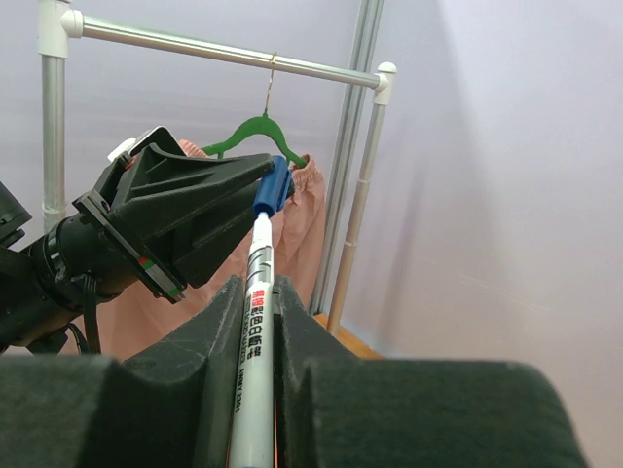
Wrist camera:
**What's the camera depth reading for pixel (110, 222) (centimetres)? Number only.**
20.6

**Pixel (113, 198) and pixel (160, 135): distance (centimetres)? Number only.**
9.3

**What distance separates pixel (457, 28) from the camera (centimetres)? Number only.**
73.6

